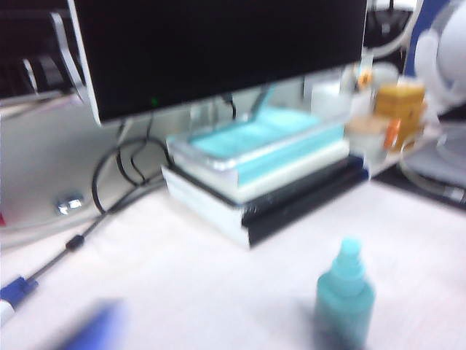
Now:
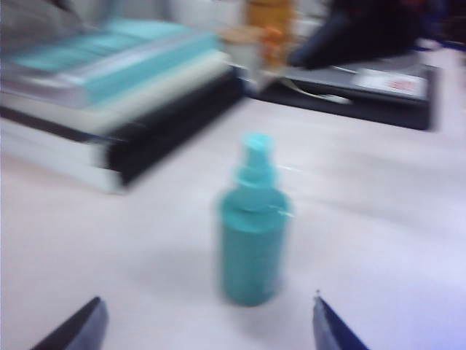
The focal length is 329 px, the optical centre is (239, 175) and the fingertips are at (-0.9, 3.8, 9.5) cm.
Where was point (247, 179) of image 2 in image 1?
[338, 272]
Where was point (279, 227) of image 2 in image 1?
[362, 311]
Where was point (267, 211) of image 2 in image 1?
[352, 297]
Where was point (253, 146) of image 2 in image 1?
[344, 250]
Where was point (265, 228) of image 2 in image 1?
[349, 310]
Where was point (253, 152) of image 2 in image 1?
[345, 256]
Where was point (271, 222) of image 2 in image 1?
[355, 305]
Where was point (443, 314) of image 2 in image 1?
out of view
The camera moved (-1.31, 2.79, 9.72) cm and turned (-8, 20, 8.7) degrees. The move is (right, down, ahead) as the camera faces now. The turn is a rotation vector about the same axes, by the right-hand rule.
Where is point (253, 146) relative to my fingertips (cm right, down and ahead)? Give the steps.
Same point in image 1: (344, 250)
Lens distortion: small
With the camera's turn undone = (344, 250) rotated by (8, -20, -8.7) degrees = (231, 193)
Disparity in y = 193 - 146 = 47 px
Pixels from centre = 193 - 175 = 18 px
Depth = (focal length · move down - pixels from centre · move ahead) / disparity = (329 · 2.79 - 18 · 9.72) / 47 = (917.91 - 174.96) / 47 = 742.95 / 47 = 15.8 cm
Right of the camera = (x - centre x) · depth / focal length = (253 - 239) · 15.8 / 329 = 0.7 cm
Down from the camera = (y - centre y) · depth / focal length = (146 - 175) · 15.8 / 329 = -1.4 cm
Offset = (right, down, depth) - fingertips = (0.7, -1.4, 15.8) - (-0.9, 3.8, 9.5) = (1.6, -5.2, 6.3) cm
Between the fingers? no
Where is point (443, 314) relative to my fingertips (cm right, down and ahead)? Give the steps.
Same point in image 1: out of view, so can't triangulate
Depth ≈ 21.9 cm
Right of the camera = (x - centre x) · depth / focal length = (443 - 239) · 21.9 / 329 = 13.6 cm
Down from the camera = (y - centre y) · depth / focal length = (314 - 175) · 21.9 / 329 = 9.3 cm
Offset = (right, down, depth) - fingertips = (13.6, 9.3, 21.9) - (-0.9, 3.8, 9.5) = (14.5, 5.5, 12.4) cm
Between the fingers? no
